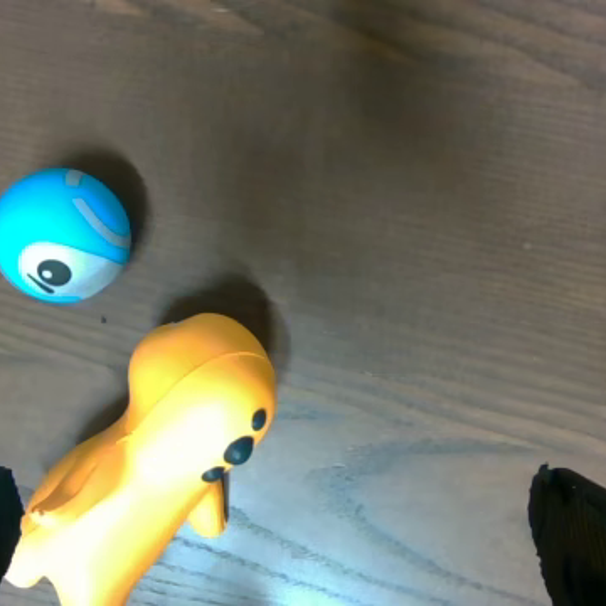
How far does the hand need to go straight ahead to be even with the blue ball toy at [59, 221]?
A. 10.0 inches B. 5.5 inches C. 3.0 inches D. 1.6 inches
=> B
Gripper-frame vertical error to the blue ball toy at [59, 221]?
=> Up 0.2 inches
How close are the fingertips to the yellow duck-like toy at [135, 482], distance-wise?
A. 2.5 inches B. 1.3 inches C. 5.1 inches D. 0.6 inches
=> C
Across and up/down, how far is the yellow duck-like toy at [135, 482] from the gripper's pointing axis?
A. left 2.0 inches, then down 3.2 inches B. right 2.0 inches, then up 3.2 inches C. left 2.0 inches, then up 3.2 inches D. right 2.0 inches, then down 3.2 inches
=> A
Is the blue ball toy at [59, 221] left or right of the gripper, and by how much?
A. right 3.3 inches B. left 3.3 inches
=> B
